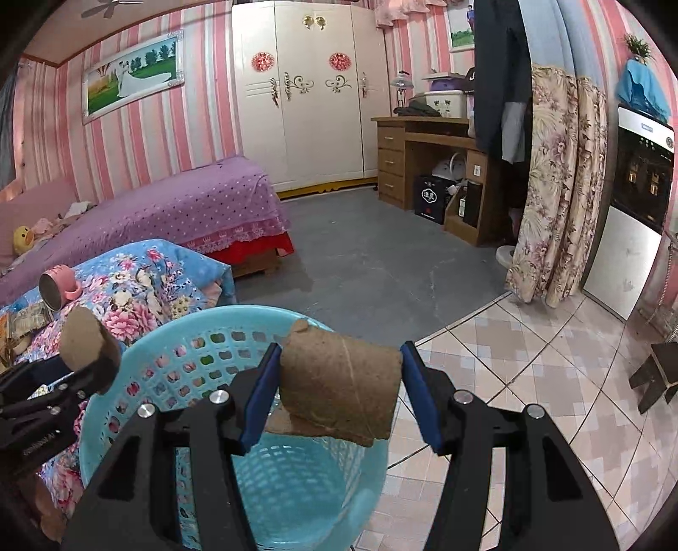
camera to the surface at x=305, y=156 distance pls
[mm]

2299mm

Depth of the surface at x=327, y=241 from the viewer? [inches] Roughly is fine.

61in

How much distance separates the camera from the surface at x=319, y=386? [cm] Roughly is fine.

10cm

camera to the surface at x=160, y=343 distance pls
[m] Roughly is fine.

0.21m

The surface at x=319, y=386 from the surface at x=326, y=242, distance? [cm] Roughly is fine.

146cm

